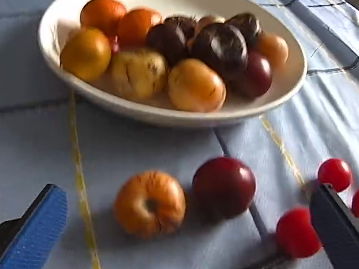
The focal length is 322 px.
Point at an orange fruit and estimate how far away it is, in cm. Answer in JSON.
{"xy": [149, 203], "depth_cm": 16.6}
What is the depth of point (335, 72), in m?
0.36
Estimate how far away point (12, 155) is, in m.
0.20
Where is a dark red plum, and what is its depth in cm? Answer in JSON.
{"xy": [224, 187], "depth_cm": 17.8}
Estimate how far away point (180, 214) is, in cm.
16.9
